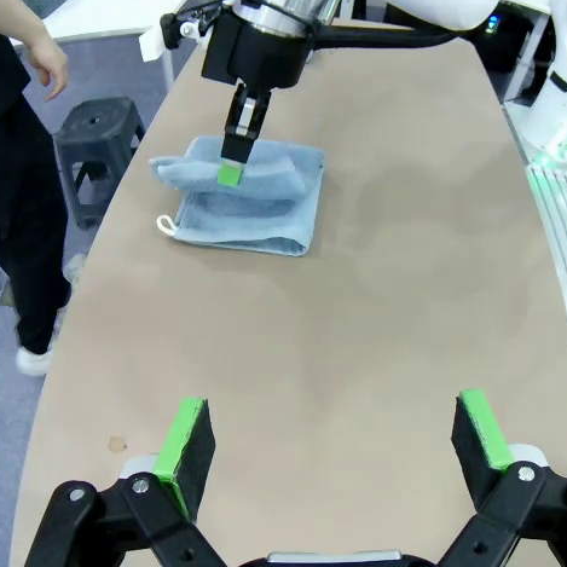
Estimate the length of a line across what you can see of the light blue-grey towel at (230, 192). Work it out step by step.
Actual size: about 18.0 cm
Edge pixels: (169, 185), (317, 202)
Apparent size = sqrt((317 - 169)^2 + (202 - 185)^2) = 149 px
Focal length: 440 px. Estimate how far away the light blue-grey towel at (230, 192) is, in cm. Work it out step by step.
Distance from the camera = focal length * actual size / apparent size = 440 * 18.0 / 149 = 53.2 cm
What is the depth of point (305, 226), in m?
0.514
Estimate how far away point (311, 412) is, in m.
0.407
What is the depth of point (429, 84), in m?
0.751
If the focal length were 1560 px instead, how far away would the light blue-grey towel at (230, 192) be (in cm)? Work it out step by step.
Distance from the camera = focal length * actual size / apparent size = 1560 * 18.0 / 149 = 188.5 cm
